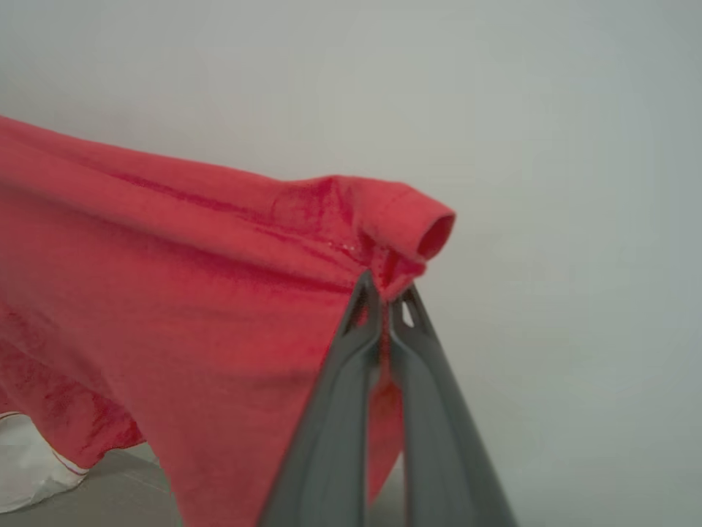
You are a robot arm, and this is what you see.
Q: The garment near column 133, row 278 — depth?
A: Maybe 21 cm.
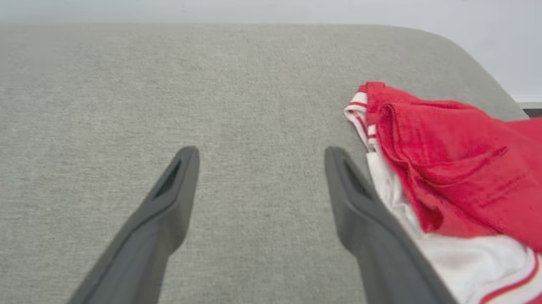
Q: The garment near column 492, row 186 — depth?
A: Maybe 19 cm.
